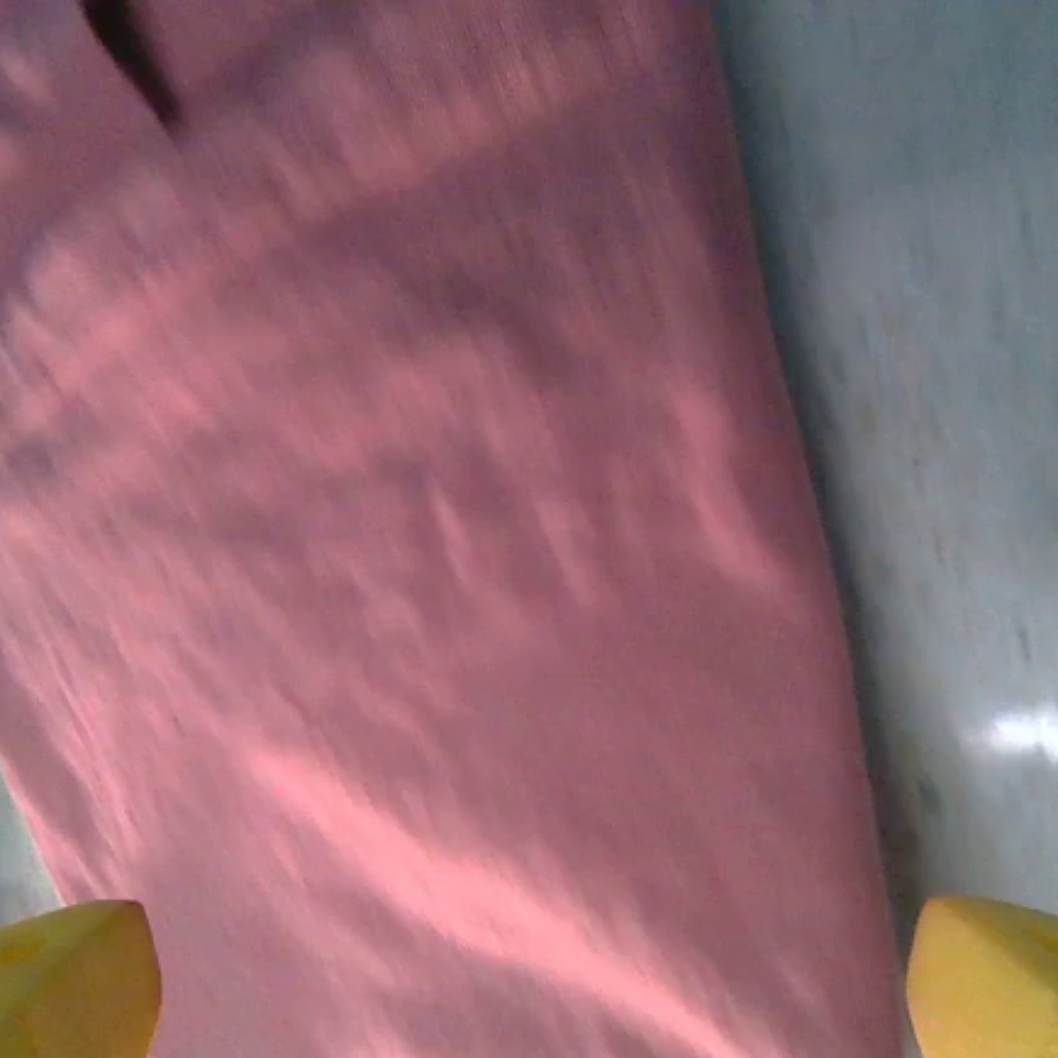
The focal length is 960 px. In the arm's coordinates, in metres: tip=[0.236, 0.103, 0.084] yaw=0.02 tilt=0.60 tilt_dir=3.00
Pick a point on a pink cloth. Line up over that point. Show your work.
Pink cloth: at (391, 610)
Going straight down, the gripper lands at: (772, 693)
Offset right in the picture: about -0.072 m
Offset up in the picture: about -0.001 m
Picture right, in the arm's axes = (cos(yaw), sin(yaw)) = (cos(0.02), sin(0.02)) = (1.000, 0.020)
Picture up, in the arm's axes = (-sin(yaw), cos(yaw)) = (-0.020, 1.000)
Move = offset right * picture right + offset up * picture up = -0.072 * (1.000, 0.020) + (-0.001) * (-0.020, 1.000) = (-0.072, -0.002) m
Target = tip + move = (0.236, 0.103) + (-0.072, -0.002) = (0.164, 0.101) m
Distance to move = sqrt((-0.072)^2 + (-0.002)^2) = 0.072 m
Already lined up (within 0.02 m)? 0.072 >= 0.02, so no
